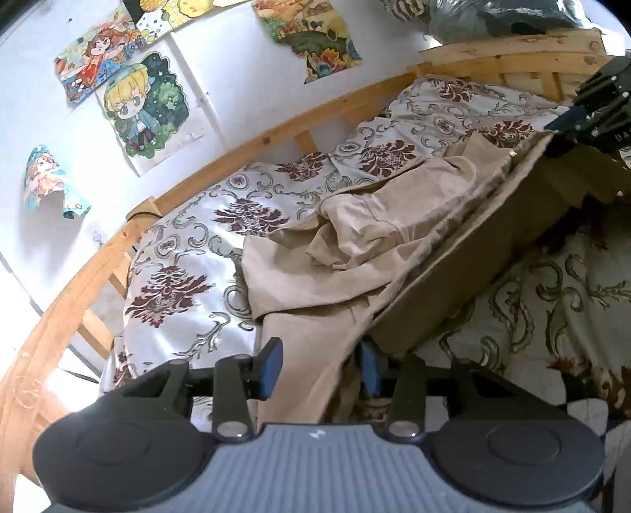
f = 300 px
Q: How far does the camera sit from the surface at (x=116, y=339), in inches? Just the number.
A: 14.8
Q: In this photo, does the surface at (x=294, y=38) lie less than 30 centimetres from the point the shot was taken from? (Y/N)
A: N
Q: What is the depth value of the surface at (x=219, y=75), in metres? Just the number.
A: 0.723
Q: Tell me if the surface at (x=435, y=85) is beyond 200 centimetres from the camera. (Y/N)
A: N
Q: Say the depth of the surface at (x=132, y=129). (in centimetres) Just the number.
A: 69.2
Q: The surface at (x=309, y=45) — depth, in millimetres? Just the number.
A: 762
